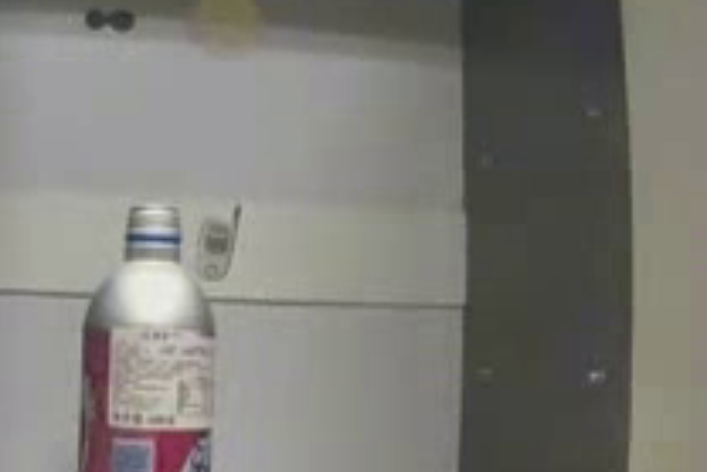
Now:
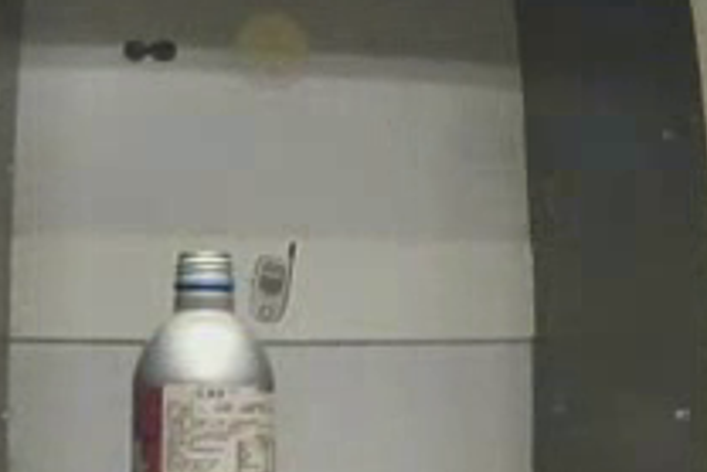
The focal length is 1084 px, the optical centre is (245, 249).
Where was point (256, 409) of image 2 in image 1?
[198, 352]
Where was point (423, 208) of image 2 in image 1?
[363, 177]
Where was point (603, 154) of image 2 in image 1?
[535, 132]
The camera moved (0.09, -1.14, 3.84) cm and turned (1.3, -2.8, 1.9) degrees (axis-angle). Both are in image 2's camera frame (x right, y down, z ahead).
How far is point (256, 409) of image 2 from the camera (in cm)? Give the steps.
Match in image 1: (198, 352)
Lens distortion: too large to triangulate
Estimated depth ≈ 44.5 cm
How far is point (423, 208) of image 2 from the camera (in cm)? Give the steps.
Match in image 1: (363, 177)
Lens distortion: too large to triangulate
Estimated depth ≈ 71.1 cm
